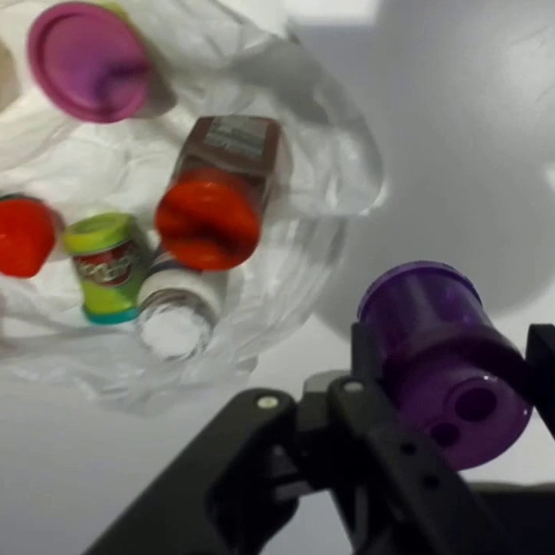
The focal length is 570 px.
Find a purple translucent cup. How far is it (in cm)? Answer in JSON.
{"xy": [424, 309], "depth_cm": 16.5}
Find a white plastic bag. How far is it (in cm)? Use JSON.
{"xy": [289, 78], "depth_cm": 26.8}
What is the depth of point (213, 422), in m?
0.11
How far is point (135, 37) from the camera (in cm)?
24.4
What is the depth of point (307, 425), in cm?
11.8
